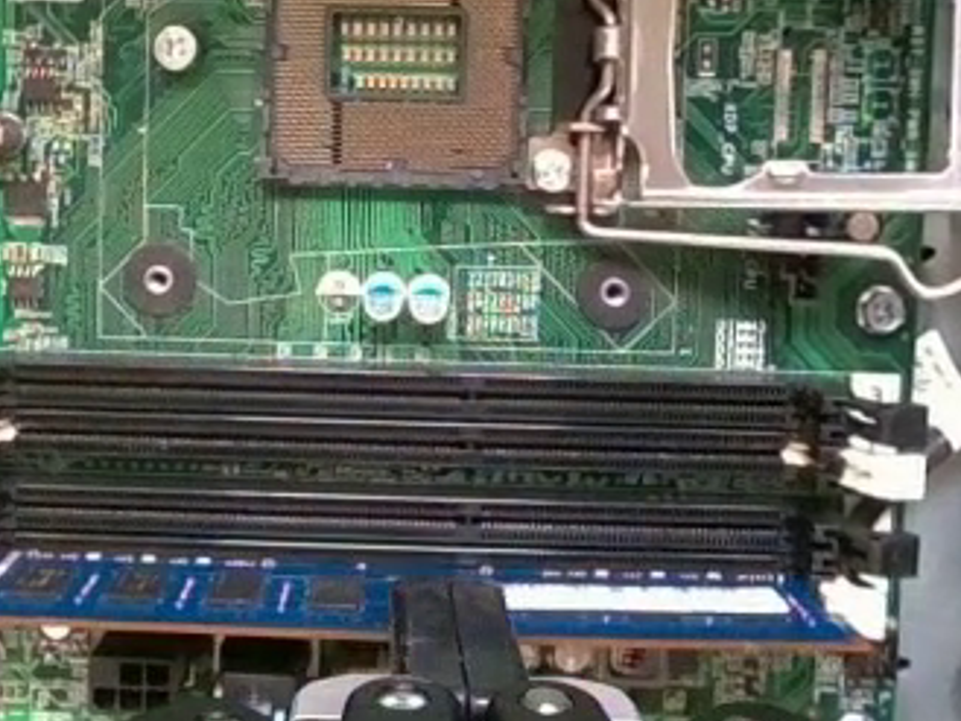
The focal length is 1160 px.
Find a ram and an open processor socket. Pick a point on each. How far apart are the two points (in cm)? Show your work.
Ram: at (308, 591), depth ≈ 17.9 cm
Open processor socket: at (395, 54), depth ≈ 18.7 cm
Difference in the image plane ≈ 8.6 cm
Depth difference = 18.7 − 17.9 = 0.8 cm
Distance = √(difference in the image plane² + depth difference²) = √(8.6² + 0.8²) = 8.6 cm
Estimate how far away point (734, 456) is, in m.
0.19
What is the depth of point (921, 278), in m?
0.20
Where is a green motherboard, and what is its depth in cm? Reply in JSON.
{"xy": [165, 173], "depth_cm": 19.0}
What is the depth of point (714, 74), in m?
0.19
